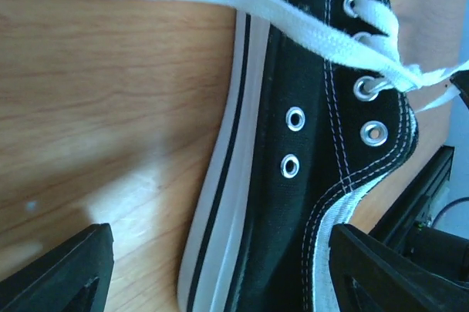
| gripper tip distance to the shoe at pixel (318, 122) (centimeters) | 6 |
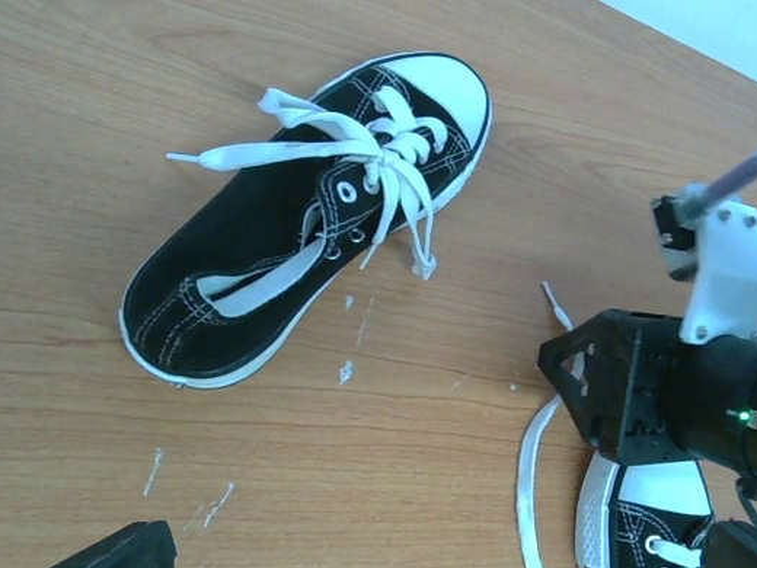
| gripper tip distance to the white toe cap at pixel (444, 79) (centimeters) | 30 |
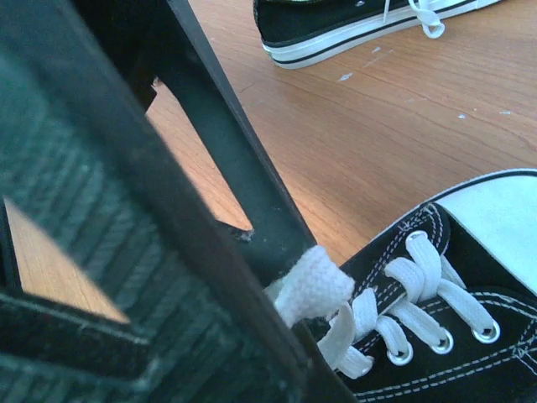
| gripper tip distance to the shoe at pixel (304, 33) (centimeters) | 26 |
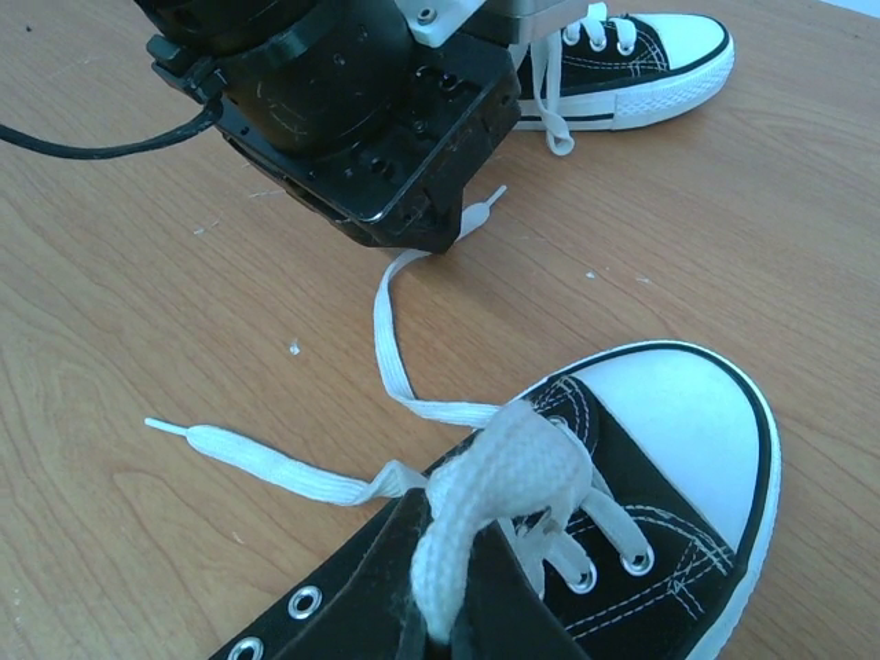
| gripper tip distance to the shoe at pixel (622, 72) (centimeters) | 28 |
